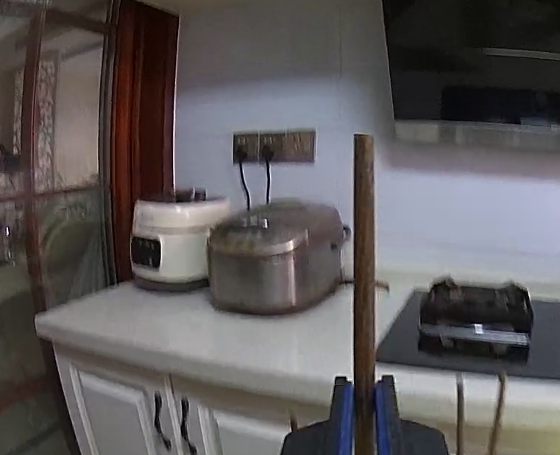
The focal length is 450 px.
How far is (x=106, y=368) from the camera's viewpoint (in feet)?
2.896

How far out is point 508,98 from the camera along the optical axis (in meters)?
0.872

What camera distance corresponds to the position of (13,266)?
105.6 cm

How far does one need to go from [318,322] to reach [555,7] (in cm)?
80.2

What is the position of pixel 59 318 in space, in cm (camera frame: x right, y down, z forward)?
(-51.9, 19.1, 95.5)

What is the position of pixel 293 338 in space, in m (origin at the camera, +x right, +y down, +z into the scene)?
(0.023, 0.199, 0.806)

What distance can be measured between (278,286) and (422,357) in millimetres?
334

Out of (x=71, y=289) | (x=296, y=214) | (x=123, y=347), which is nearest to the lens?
(x=123, y=347)

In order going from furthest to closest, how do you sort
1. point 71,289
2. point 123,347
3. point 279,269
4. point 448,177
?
point 71,289, point 448,177, point 279,269, point 123,347

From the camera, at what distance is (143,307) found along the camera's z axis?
1.017 m

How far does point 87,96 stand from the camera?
1.273 metres

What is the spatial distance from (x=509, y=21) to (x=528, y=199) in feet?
1.499

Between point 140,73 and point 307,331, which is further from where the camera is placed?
point 140,73

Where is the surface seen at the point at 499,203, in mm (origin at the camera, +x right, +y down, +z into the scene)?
(540, -69, 1039)

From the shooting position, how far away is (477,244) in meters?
1.075

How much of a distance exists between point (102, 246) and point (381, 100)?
0.957m

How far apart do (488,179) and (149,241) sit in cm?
85.1

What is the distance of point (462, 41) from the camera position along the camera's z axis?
84.2 cm

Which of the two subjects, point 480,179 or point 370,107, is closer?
point 480,179

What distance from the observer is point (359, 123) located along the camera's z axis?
117.2 centimetres

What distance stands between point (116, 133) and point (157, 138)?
0.137m

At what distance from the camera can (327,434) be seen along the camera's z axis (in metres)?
0.092

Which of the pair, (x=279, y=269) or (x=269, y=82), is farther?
(x=269, y=82)
